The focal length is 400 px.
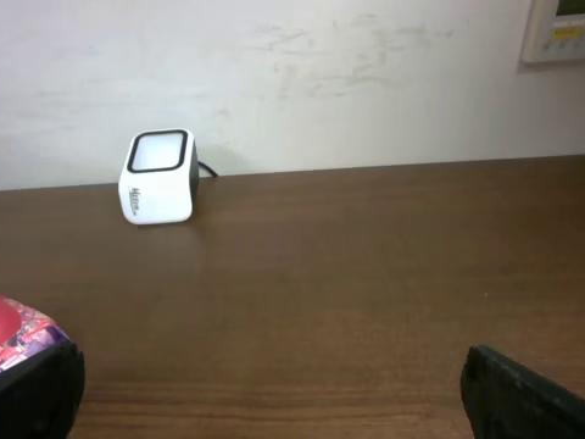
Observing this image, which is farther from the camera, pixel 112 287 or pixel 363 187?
pixel 363 187

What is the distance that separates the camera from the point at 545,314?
1.116 ft

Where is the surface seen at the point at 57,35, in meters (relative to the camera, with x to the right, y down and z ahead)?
(-0.325, -0.254, 0.525)

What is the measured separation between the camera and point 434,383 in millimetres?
285

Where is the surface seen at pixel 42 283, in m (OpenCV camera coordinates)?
(-0.267, 0.068, 0.405)

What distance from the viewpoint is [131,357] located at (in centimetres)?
31.4

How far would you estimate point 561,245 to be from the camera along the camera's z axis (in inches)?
16.73

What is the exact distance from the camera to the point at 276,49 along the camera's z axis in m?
0.55

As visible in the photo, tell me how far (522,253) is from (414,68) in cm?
29.5

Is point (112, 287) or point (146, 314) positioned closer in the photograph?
point (146, 314)

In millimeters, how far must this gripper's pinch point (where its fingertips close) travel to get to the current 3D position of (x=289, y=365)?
222

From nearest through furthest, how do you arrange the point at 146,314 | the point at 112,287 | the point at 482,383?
1. the point at 482,383
2. the point at 146,314
3. the point at 112,287

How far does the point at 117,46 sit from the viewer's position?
535mm

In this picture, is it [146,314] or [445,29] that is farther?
[445,29]

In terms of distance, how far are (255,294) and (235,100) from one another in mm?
321

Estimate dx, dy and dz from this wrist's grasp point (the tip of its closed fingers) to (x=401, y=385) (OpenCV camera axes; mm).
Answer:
(82, 83, 189)

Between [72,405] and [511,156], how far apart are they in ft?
2.26

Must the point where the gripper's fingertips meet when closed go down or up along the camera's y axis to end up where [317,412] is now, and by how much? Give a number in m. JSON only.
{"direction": "down", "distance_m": 0.096}

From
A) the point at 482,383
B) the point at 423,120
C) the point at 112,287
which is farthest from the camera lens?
the point at 423,120

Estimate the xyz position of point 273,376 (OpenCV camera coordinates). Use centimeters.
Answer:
(-1.4, 11.7, 29.5)

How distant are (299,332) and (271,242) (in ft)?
0.48

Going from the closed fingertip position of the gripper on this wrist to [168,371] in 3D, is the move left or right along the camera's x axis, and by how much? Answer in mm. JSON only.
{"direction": "left", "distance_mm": 91}

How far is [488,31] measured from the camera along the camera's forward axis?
544mm

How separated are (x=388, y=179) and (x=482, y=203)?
0.13 m

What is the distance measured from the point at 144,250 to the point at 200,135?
0.741 feet

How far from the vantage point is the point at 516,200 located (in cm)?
51.4

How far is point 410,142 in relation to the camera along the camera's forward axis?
0.62 m
